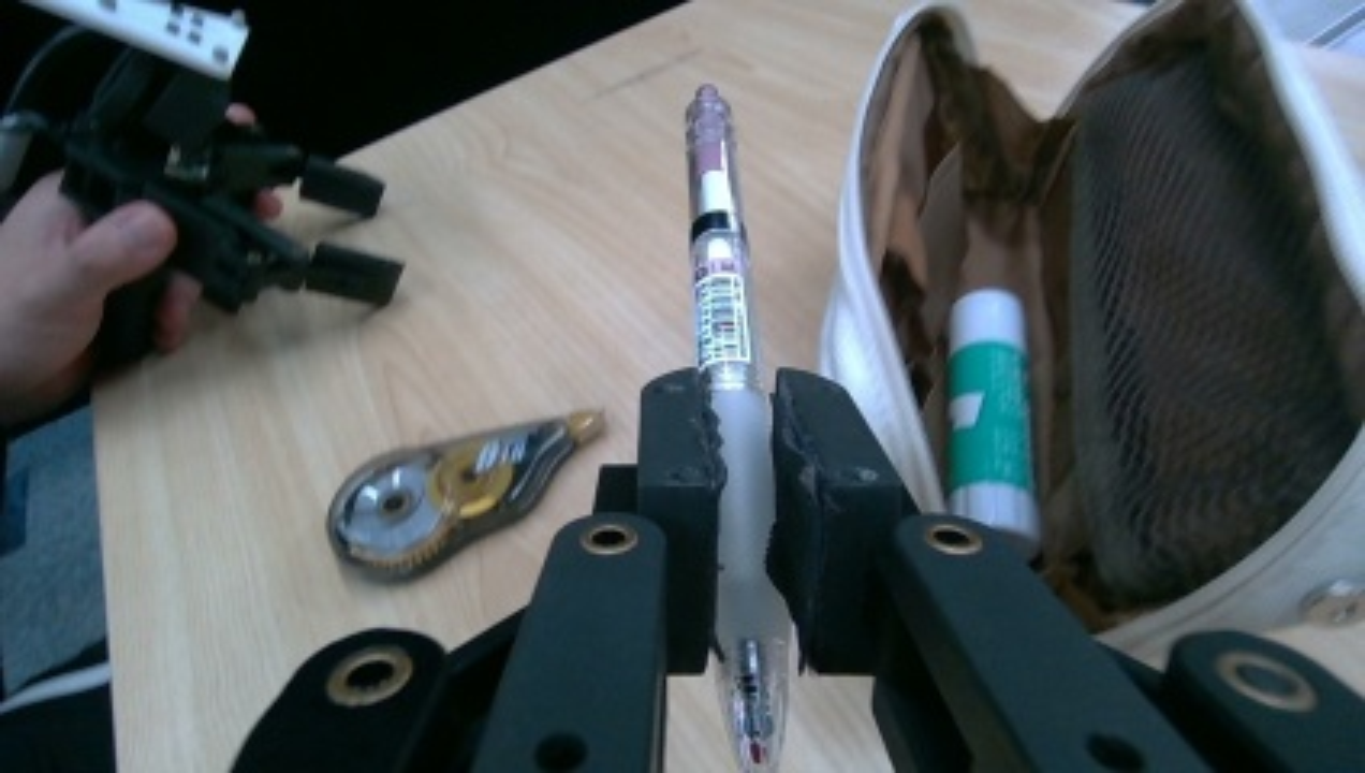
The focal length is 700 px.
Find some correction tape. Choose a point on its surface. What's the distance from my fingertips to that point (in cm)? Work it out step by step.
Where the fingertips would meet: at (736, 427), depth ≈ 11.2 cm
Correction tape: at (442, 491), depth ≈ 24.3 cm
Ahead = object depth - fingertip depth = 24.3 - 11.2 = 13.1 cm
Right of the fingertips ≈ -9.2 cm
Down from the fingertips ≈ 3.0 cm
Distance = √(ahead² + right² + down²) = √(13.1² + (-9.2)² + 3.0²) = 16.3 cm
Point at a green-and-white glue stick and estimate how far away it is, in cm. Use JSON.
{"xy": [986, 413], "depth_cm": 21.1}
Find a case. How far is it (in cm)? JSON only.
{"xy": [1128, 323], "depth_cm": 19.0}
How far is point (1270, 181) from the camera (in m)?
0.168
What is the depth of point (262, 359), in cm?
33.0
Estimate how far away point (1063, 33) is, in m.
0.407
